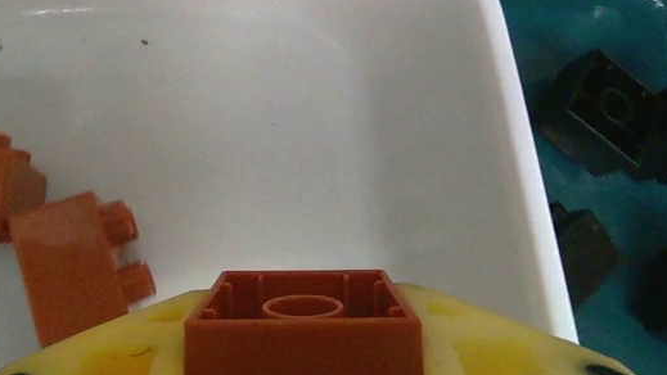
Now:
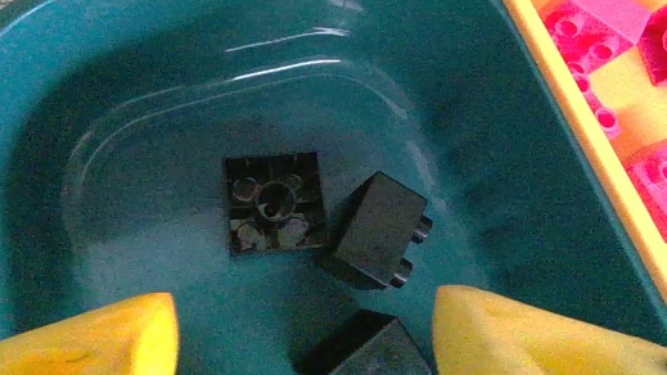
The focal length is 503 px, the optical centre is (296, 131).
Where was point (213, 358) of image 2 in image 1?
hidden
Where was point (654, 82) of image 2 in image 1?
out of view
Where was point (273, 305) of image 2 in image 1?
[570, 171]
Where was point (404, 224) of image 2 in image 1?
out of view
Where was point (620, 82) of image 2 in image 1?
out of view
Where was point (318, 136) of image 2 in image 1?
[612, 47]
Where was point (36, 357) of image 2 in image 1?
on the gripper
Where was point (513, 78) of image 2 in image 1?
out of view
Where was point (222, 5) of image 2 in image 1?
out of view
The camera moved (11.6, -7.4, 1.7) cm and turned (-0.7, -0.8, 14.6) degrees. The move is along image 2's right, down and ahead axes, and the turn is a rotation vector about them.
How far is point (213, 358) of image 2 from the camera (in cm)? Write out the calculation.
Match in image 1: hidden, so can't triangulate
Depth ≈ 16.4 cm
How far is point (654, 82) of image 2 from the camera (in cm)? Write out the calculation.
Match in image 1: out of view, so can't triangulate
Depth ≈ 22.2 cm
